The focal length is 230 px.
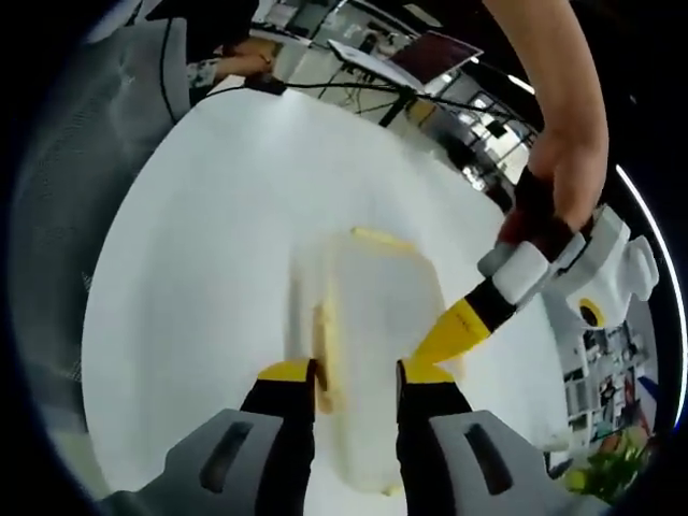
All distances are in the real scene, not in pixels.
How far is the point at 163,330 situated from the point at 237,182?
16.9cm

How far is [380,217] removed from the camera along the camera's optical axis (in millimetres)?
312

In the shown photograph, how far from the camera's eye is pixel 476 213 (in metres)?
0.605

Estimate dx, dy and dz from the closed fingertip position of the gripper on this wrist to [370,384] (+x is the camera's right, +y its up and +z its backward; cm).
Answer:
(0.3, -5.4, -5.4)

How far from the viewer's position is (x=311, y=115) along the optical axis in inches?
15.10

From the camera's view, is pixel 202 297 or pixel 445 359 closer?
pixel 445 359

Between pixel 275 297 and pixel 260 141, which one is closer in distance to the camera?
pixel 275 297

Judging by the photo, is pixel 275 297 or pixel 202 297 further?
pixel 275 297

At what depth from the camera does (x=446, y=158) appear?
393.0cm

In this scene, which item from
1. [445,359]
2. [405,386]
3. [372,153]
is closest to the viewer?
[405,386]

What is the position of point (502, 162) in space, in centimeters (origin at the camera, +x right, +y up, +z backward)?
(337.9, 225.6, -402.3)

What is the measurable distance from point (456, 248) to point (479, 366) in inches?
8.52

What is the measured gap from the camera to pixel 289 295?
0.616 feet

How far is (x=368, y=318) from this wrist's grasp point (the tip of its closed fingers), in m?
0.090

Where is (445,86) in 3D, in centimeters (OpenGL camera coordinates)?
(215.6, 413.3, -385.8)

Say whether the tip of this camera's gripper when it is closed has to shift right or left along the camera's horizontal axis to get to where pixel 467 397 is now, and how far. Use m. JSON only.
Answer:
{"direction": "right", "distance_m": 0.135}

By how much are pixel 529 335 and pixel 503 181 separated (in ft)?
16.001

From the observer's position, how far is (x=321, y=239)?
0.237m

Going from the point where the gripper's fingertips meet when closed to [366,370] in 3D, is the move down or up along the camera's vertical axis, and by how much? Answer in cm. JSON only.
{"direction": "down", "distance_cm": 4.2}

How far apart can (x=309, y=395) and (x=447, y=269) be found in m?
0.316

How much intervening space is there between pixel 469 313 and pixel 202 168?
0.923 feet

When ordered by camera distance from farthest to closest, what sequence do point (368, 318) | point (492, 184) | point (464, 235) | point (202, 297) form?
point (492, 184)
point (464, 235)
point (368, 318)
point (202, 297)

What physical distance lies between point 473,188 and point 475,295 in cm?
83.1

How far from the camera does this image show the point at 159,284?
0.129 meters

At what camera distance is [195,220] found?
169 mm

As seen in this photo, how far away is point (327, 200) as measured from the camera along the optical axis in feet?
0.894

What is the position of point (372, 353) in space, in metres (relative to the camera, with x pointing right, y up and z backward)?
(0.017, -0.085, -0.200)
